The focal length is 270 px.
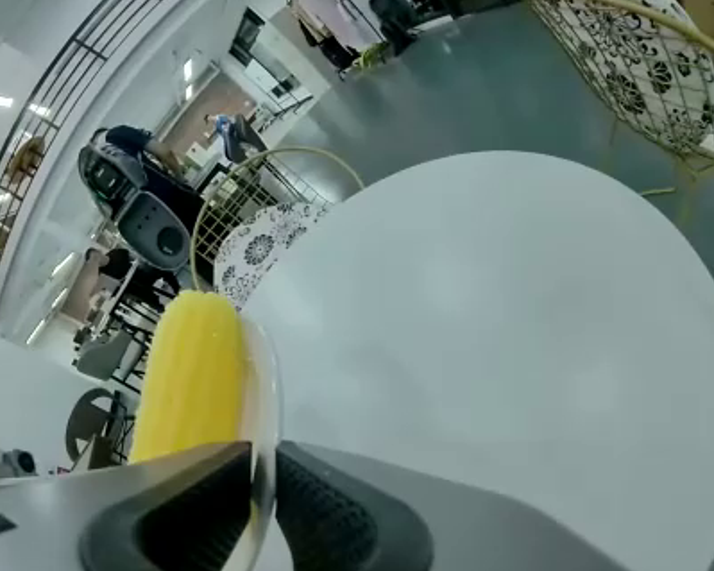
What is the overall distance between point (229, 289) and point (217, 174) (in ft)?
4.682

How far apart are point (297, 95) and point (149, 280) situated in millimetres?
4677

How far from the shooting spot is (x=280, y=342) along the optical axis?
0.304m

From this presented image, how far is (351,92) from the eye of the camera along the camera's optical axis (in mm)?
3292

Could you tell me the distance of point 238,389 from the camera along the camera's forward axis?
0.113 m

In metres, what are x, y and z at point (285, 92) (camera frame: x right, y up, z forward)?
(-1.177, 3.934, 4.816)

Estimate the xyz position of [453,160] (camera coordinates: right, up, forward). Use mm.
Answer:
(113, 139, 307)

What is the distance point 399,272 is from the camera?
0.267m

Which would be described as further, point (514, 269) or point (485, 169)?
point (485, 169)

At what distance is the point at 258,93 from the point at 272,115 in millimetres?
522

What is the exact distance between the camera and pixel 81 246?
2864 mm

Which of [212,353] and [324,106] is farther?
[324,106]

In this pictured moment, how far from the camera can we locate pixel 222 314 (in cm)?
12.6

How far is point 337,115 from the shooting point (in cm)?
310.9

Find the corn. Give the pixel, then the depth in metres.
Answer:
(187,376), 0.105 metres

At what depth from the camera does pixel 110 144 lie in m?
1.035

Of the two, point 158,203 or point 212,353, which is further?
point 158,203

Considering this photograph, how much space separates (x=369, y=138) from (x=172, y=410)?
2672 mm
